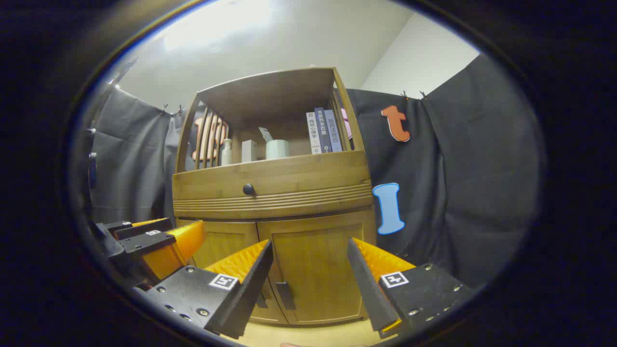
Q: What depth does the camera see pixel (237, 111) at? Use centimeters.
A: I'd say 68.0 centimeters.
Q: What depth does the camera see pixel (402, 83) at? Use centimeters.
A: I'd say 106.9 centimeters.
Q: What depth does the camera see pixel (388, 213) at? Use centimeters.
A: I'd say 74.2 centimeters.
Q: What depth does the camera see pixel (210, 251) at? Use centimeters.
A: I'd say 32.1 centimeters.
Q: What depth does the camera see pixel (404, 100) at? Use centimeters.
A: I'd say 87.6 centimeters.
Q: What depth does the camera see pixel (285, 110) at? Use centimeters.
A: I'd say 74.4 centimeters.
